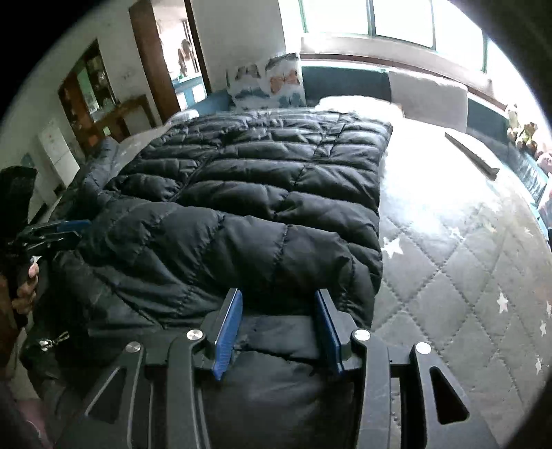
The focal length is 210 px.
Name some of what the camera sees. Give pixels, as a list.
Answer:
- quilted bed cover [466,276]

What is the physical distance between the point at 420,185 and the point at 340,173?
0.394 feet

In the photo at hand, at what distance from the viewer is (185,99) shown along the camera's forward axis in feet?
6.731

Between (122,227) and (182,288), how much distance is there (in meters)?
0.091

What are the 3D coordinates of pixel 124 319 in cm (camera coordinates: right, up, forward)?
(-11.1, -6.0, 11.5)

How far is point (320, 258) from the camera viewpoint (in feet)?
0.411

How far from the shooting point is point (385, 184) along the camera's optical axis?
0.217 m

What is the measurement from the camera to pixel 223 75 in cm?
119.6

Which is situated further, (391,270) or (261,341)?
(391,270)

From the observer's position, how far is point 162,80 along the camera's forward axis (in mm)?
1489

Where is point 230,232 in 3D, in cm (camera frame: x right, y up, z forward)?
(-3.3, 0.3, 14.6)

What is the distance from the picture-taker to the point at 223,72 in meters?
1.181

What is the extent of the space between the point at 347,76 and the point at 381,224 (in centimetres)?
133.6

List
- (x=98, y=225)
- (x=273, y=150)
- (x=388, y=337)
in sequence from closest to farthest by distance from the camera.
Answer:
(x=388, y=337) < (x=98, y=225) < (x=273, y=150)

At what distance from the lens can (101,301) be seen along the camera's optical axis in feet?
0.387

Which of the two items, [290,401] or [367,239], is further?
[367,239]

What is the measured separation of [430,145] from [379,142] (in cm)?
16.7

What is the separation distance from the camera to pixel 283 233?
14.2 centimetres
